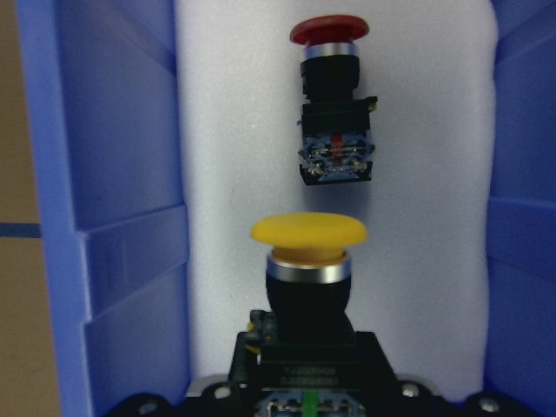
The camera is separated from the surface at [367, 143] by eight inches.
Between the surface at [486, 258] and the surface at [72, 365], the one more in the foreground is the surface at [72, 365].
Between the surface at [512, 39] and the surface at [84, 95], the one that lies farther from the camera is the surface at [512, 39].
Along the camera's viewing axis, the surface at [345, 229] is six inches out.
The distance of the surface at [92, 36] from the surface at [84, 95] is about one inch.
From where the picture was taken, the surface at [92, 36] is about six inches away.
Straight-line distance, the surface at [72, 365] to the surface at [486, 258]: eight inches.
In the real scene, the surface at [512, 39] and the surface at [367, 143] are separated by three inches, point to point.
